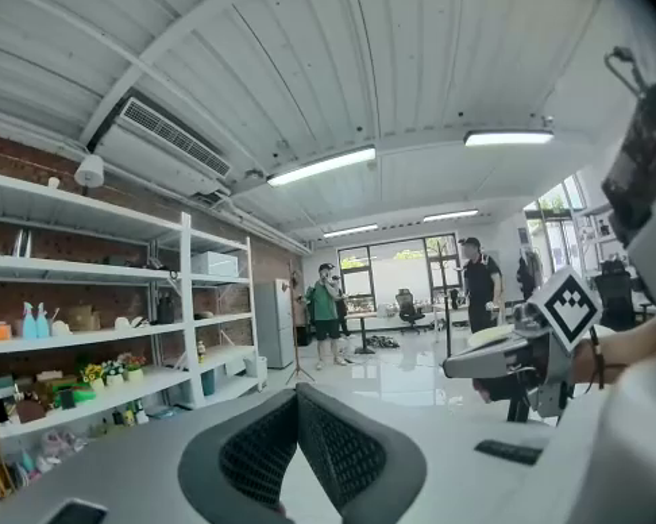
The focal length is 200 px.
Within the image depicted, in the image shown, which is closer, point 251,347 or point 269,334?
point 251,347

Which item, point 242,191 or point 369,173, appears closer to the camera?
point 242,191

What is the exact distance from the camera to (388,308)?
18.696 feet

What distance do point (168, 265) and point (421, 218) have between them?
5654 mm

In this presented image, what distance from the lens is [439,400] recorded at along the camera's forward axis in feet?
5.828

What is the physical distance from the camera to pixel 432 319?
5322 millimetres

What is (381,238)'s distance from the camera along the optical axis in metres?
6.063

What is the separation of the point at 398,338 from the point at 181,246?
4732mm

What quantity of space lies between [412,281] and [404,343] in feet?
7.257

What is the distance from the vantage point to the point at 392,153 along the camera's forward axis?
7.283 ft

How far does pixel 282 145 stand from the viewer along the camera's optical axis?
2176mm

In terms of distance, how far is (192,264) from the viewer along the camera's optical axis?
1.852 m

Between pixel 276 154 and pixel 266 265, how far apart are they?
7.822 feet

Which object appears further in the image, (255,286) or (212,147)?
(255,286)

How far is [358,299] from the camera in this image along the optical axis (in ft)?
19.848

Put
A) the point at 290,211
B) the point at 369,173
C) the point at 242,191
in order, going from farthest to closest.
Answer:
the point at 290,211
the point at 369,173
the point at 242,191

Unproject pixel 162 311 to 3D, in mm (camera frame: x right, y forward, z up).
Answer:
(-1250, 1213, -349)

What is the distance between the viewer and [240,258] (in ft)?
10.684

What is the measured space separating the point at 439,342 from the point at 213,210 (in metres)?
4.809

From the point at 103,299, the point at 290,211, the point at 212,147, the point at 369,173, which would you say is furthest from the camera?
the point at 290,211

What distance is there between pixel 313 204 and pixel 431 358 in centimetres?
339.7

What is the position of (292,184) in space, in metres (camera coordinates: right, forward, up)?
(-0.520, 3.054, 1.203)

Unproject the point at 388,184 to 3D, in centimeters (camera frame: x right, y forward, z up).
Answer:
(102.8, 342.9, 131.6)
